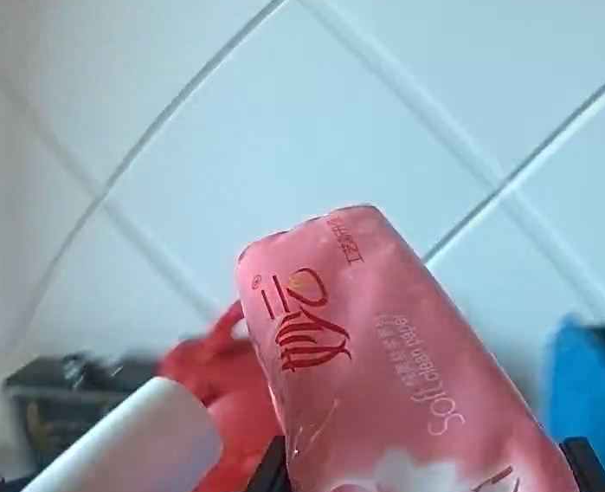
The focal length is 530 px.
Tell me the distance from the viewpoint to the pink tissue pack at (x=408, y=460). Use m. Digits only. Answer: 0.094
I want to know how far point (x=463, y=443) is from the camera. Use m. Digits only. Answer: 0.092
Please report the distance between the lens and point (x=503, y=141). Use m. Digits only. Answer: 0.737
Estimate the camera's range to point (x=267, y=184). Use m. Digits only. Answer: 0.799
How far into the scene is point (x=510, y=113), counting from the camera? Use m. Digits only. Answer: 0.730
